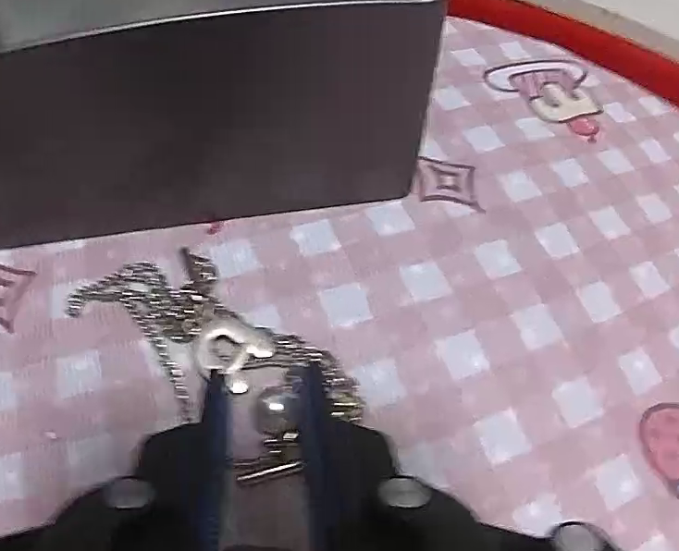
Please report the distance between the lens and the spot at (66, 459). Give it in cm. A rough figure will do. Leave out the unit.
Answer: 12
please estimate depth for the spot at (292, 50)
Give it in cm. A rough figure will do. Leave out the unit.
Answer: 12
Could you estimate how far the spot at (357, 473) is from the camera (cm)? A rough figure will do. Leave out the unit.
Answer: 9
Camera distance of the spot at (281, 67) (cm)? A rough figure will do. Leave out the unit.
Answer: 13
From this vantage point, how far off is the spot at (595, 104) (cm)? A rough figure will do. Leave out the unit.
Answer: 22
